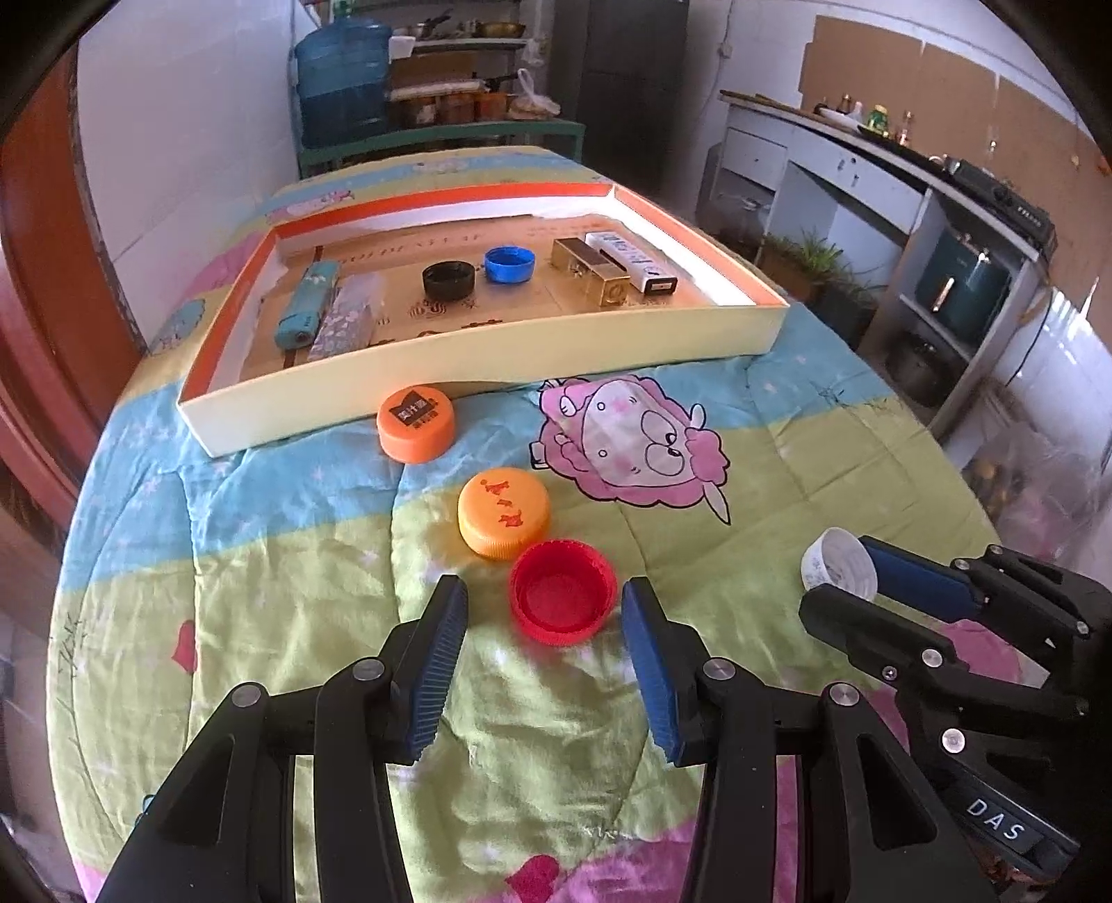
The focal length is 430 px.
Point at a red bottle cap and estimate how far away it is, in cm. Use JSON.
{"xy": [563, 601], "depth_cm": 12.5}
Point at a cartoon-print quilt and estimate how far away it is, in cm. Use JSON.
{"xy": [292, 556], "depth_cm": 12.7}
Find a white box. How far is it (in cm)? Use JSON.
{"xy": [631, 261], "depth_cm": 24.9}
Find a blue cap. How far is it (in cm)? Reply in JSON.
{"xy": [509, 264], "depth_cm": 24.9}
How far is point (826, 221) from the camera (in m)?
1.140
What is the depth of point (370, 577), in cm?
12.7
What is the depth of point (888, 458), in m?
0.178
